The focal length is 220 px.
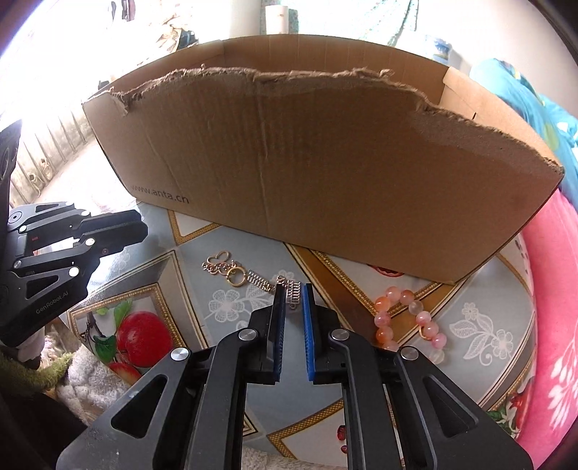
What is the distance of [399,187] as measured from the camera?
0.089 metres

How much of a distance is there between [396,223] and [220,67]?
0.949ft

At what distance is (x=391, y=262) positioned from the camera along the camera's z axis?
13.9cm

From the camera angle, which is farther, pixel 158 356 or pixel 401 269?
pixel 401 269

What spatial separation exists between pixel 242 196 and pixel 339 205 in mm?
57

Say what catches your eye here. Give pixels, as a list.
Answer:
- pink bead bracelet (408,318)

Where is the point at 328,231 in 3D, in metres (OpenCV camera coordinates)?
(0.020, -0.004, 0.131)

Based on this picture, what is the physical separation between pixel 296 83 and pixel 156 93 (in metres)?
0.070

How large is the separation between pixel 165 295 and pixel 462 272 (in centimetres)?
21.0

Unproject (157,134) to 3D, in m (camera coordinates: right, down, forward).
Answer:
(-0.078, -0.059, 0.098)

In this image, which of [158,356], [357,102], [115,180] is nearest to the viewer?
[357,102]

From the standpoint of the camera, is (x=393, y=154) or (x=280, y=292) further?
(x=280, y=292)

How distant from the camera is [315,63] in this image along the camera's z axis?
0.698 feet

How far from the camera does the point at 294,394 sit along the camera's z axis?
0.105 metres

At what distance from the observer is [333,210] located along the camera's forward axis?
0.377ft

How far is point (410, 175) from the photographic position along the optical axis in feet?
0.268

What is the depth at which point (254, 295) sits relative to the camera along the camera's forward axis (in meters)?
0.139

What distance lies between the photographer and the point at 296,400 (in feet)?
0.336
